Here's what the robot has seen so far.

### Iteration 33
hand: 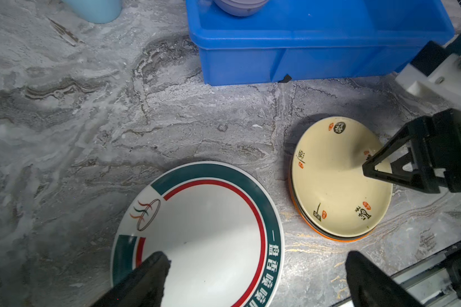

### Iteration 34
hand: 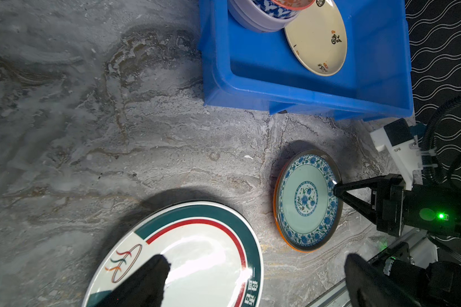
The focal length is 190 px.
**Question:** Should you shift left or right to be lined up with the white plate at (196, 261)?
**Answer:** Left

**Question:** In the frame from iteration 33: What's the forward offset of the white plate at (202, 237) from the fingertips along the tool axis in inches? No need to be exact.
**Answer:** 4 inches

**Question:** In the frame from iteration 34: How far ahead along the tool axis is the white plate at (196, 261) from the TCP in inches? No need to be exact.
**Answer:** 3 inches

